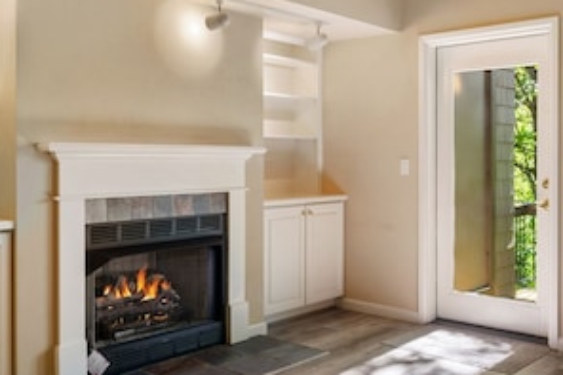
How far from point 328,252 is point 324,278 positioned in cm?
22

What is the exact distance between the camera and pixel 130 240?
3805 millimetres

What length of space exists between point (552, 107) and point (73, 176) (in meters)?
2.92

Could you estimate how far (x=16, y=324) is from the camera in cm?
341

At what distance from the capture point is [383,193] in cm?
496

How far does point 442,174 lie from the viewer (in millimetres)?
4698

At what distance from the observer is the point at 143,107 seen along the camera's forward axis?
3868mm

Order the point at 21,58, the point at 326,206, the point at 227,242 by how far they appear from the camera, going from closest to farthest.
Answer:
the point at 21,58 → the point at 227,242 → the point at 326,206

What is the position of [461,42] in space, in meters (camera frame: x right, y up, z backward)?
(1.32, 1.06, -4.49)

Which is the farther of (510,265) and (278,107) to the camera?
(278,107)

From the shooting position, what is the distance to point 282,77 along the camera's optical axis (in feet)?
18.0

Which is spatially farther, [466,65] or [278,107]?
[278,107]

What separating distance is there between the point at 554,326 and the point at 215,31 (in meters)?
2.94

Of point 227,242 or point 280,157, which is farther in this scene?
point 280,157

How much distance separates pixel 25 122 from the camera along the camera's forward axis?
3368 millimetres

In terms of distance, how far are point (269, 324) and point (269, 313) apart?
0.10 m

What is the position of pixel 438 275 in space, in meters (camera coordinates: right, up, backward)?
(1.22, -0.67, -4.78)

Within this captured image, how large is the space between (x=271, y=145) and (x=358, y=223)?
1.00 meters

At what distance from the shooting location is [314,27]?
188 inches

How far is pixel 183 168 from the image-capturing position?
395 cm

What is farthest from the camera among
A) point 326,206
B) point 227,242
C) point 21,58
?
point 326,206

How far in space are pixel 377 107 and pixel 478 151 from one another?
894 mm

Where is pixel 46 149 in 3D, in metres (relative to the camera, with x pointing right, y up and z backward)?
(-1.20, 0.20, -3.43)
